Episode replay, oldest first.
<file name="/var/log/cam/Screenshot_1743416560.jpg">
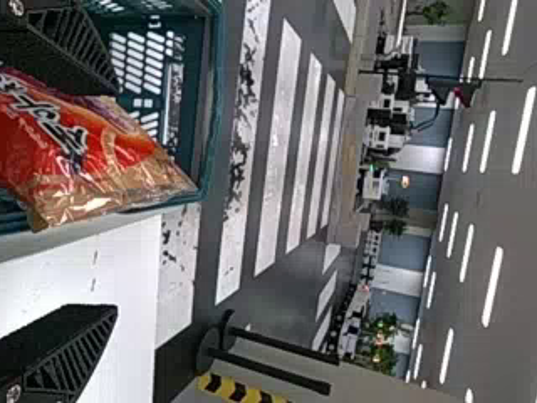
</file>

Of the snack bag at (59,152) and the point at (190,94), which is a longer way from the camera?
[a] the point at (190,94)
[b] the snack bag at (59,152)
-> a
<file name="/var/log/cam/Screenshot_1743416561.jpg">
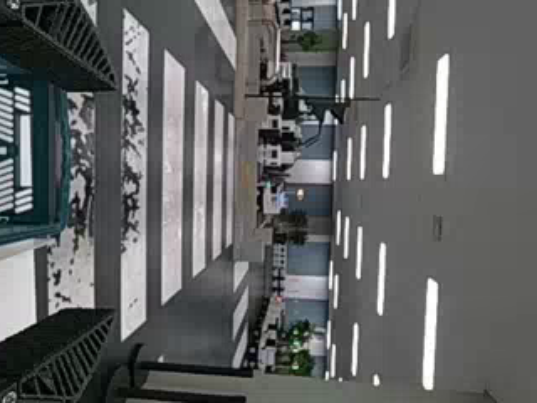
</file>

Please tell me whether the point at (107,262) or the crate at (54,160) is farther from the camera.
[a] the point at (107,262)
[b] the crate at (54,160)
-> a
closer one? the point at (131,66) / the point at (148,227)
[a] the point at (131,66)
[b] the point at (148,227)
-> a
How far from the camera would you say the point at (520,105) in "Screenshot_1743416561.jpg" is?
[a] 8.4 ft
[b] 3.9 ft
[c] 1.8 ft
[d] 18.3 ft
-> a
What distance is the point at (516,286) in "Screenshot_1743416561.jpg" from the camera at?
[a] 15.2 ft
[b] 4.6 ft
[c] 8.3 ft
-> c
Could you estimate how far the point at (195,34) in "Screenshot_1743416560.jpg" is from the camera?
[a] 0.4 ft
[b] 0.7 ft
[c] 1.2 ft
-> c
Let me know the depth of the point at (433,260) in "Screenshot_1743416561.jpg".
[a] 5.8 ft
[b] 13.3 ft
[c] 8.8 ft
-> b
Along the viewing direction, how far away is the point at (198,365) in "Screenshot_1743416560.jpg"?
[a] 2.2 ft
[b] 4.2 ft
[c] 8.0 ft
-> c
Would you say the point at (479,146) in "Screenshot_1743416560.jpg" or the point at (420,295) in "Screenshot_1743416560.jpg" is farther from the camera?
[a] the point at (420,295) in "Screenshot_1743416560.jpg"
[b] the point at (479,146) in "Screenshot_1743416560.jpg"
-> a
